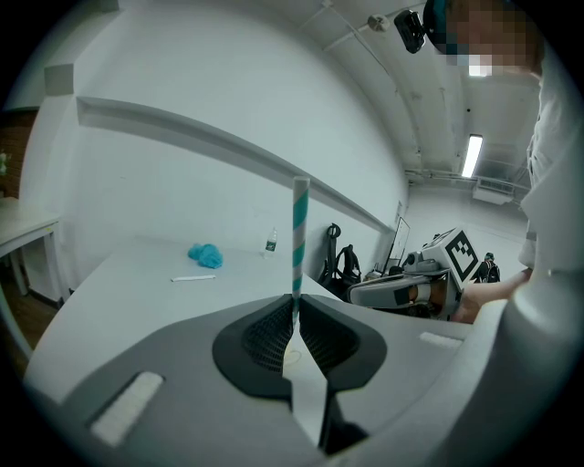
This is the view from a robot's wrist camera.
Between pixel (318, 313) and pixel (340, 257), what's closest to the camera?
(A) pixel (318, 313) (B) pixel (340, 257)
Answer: A
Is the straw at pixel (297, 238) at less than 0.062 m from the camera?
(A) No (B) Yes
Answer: A
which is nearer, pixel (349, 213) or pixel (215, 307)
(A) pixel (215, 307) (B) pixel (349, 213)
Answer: A
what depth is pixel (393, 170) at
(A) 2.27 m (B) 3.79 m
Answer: A
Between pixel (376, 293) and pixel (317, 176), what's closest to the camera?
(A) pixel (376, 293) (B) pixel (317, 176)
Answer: A
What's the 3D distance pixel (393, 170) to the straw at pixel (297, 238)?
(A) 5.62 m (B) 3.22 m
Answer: B
